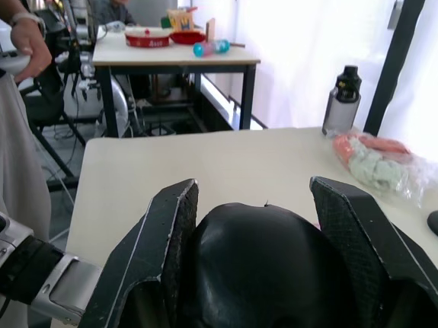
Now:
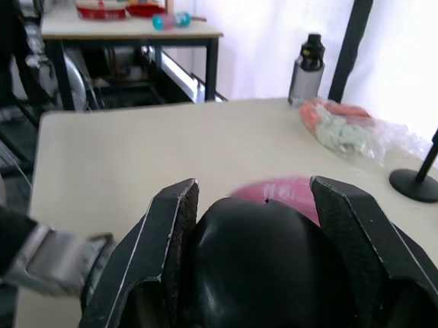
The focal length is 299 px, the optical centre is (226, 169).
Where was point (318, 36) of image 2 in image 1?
[355, 68]
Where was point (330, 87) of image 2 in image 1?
[366, 120]
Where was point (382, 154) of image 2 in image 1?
[419, 194]
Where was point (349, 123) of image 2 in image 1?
[385, 159]
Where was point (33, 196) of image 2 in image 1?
[74, 218]
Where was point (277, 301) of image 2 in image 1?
on the gripper
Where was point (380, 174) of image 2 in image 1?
[417, 215]
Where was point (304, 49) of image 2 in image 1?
[339, 81]
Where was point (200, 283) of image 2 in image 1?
on the gripper
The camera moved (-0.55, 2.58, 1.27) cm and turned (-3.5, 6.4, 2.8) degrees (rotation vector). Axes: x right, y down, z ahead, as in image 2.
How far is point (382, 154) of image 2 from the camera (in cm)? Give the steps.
Same point in image 1: (419, 194)
Lens distortion: small
Without the rotation = (419, 194) rotated by (3.5, -6.4, -2.8) degrees = (375, 167)
Parallax in y = 167 - 154 = 13 px
Pixels from centre = 167 - 169 = -2 px
Depth = (focal length * move down - pixels from centre * move ahead) / parallax = (299 * 2.58 - (-2) * 1.27) / 13 = (771.42 - (-2.54)) / 13 = 773.96 / 13 = 59.5 cm
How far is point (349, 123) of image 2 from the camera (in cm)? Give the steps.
Same point in image 1: (385, 159)
Lens distortion: small
Without the rotation = (385, 159) rotated by (3.5, -6.4, -2.8) degrees = (344, 135)
Parallax in y = 135 - 123 = 12 px
Pixels from centre = 135 - 169 = -34 px
Depth = (focal length * move down - pixels from centre * move ahead) / parallax = (299 * 2.58 - (-34) * 1.27) / 12 = (771.42 - (-43.18)) / 12 = 814.6 / 12 = 67.9 cm
